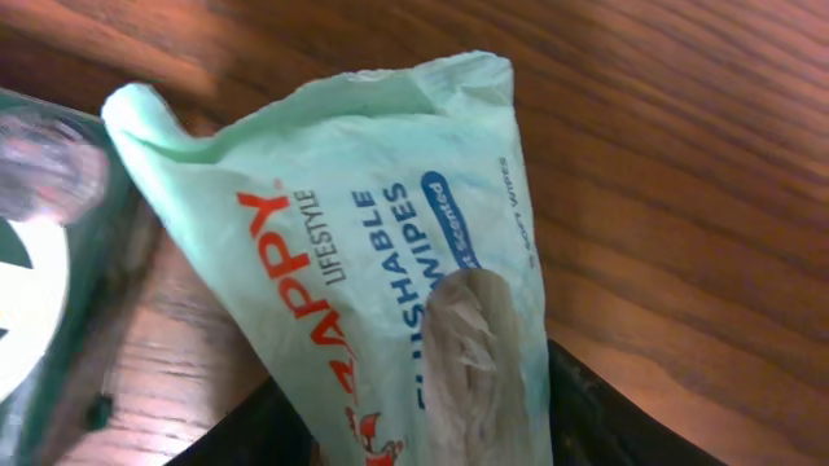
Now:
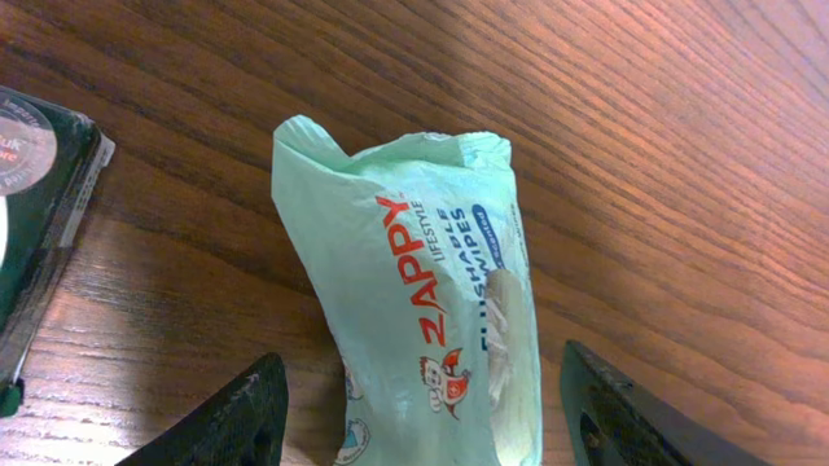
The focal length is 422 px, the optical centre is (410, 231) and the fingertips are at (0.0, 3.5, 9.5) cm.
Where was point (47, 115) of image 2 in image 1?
[92, 130]
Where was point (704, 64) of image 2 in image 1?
out of view
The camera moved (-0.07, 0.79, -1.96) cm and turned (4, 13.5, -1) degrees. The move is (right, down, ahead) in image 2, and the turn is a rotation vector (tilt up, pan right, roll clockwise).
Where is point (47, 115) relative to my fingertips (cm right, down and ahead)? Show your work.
Same point in image 1: (92, 130)
Lens distortion: small
Corrected for the turn = (92, 130) rotated by (-4, -13.5, 1) degrees = (-91, 132)
Disparity in x = -91 - 47 = -138 px
Pixels from centre = -91 - 410 = -501 px
Depth = (focal length × move right - pixels from centre × move ahead) / disparity = (422 × (-0.07) - (-501) × (-1.96)) / (-138) = (-29.54 - 981.96) / (-138) = -1011.5 / (-138) = 7.3 cm
Right of the camera = (x - centre x) × depth / focal length = (47 - 410) × 7.3 / 422 = -6.3 cm
Down from the camera = (y - centre y) × depth / focal length = (115 - 231) × 7.3 / 422 = -2.0 cm
From the fingertips = (right, down, depth) - fingertips = (-6.3, -2.0, 7.3) - (0.0, 3.5, 9.5) = (-6.3, -5.5, -2.2) cm
Between the fingers? no
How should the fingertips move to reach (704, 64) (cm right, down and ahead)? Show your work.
Same point in image 1: out of view, so can't triangulate
Depth by eye ≈ 19.9 cm
Right of the camera ≈ 14.0 cm
Down from the camera ≈ -8.0 cm
From the fingertips = (right, down, depth) - fingertips = (14.0, -8.0, 19.9) - (0.0, 3.5, 9.5) = (14.0, -11.5, 10.4) cm
Between the fingers? no
